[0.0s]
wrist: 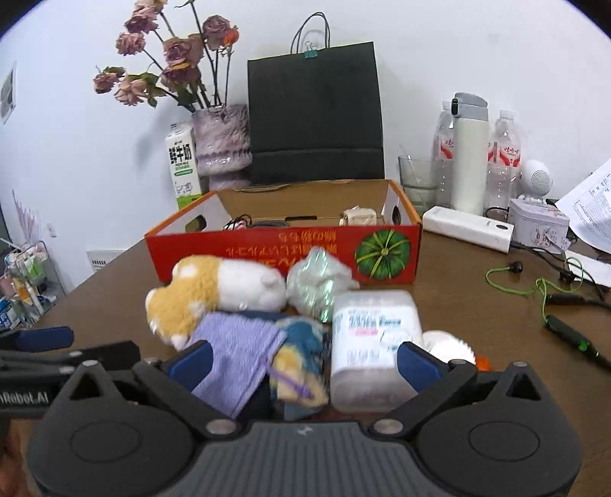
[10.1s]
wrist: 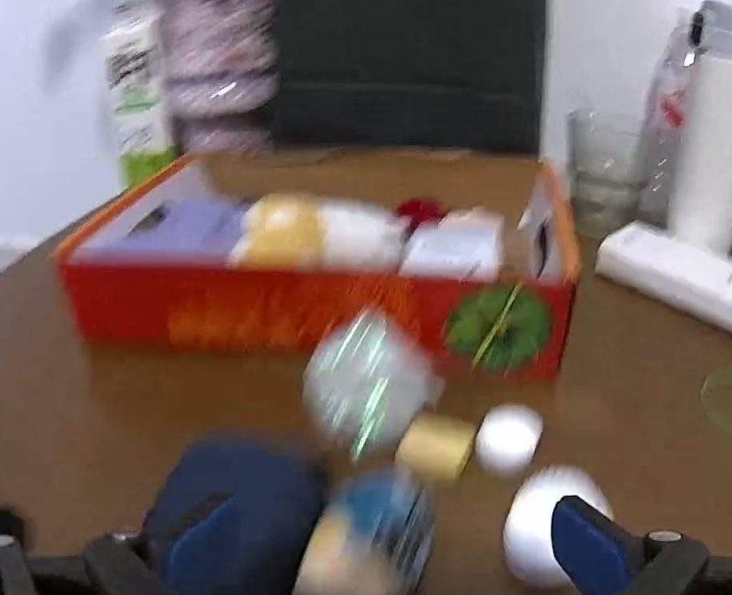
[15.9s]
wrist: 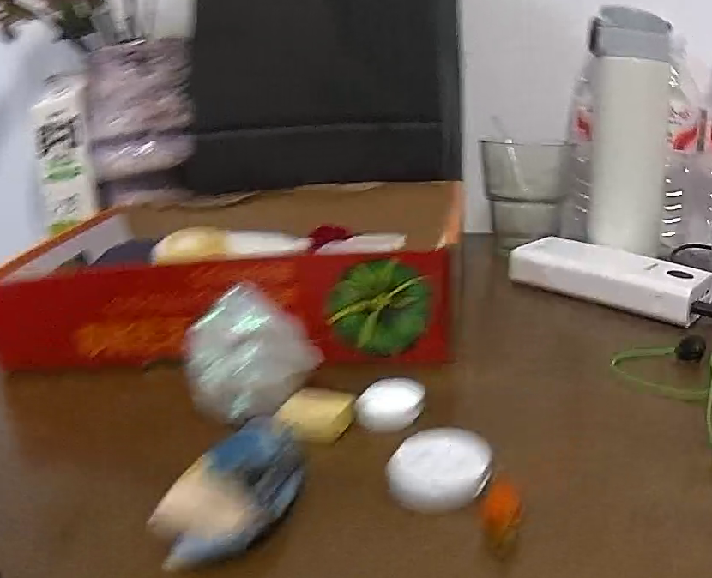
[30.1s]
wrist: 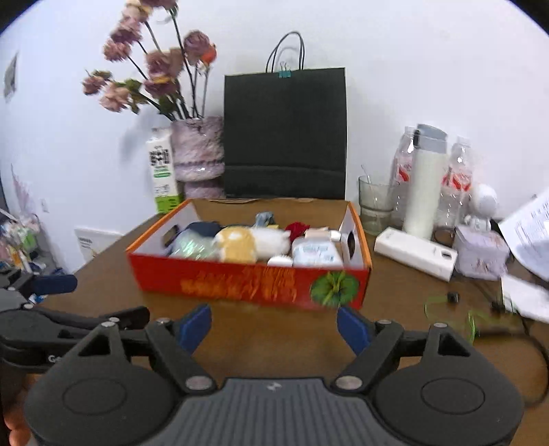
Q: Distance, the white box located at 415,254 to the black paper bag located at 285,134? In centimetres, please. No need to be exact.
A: They're about 32 centimetres apart.
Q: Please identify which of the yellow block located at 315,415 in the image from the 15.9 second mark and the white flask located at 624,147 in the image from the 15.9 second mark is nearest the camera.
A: The closer one is the yellow block.
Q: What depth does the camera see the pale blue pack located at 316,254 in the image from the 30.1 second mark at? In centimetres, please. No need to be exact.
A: The pale blue pack located at 316,254 in the image from the 30.1 second mark sits about 35 centimetres away.
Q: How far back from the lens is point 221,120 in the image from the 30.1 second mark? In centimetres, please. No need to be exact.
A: The depth is 51 centimetres.
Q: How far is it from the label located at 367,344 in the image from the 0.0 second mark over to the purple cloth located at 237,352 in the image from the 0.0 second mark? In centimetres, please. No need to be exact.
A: 8 centimetres
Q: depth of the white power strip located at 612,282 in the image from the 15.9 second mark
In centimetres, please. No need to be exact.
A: 43 centimetres or so.
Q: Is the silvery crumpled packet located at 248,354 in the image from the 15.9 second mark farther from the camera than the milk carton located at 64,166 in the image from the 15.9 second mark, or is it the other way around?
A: The milk carton, it's more distant.
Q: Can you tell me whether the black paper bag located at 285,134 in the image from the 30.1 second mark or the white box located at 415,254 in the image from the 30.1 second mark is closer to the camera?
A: The white box, it seems.
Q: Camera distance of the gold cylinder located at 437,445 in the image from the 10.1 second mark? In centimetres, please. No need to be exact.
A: Depth: 28 centimetres.
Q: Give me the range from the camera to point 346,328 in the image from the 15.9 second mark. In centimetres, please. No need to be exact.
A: About 36 centimetres.
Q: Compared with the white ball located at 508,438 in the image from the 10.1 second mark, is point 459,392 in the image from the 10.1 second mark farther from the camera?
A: Yes.
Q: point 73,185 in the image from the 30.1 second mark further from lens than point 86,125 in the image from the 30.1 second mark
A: Yes.
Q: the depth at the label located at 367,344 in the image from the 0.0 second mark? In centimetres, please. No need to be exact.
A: Maybe 17 centimetres.
